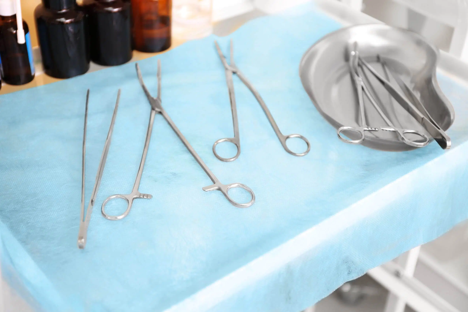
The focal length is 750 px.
Compute the depth of the point at 146,35 in camera coordinates.
a) 73 inches
b) 22 inches
c) 134 inches
d) 40 inches
Answer: d
How distant is the scissors-style forceps seen at 192,151 from the ring handle seen at 227,195?
a) 2 inches
b) 3 inches
Answer: b
Of the ring handle seen at 227,195 and the point at 279,7, which sits deeper in the scene?
a) the ring handle seen at 227,195
b) the point at 279,7
Answer: b
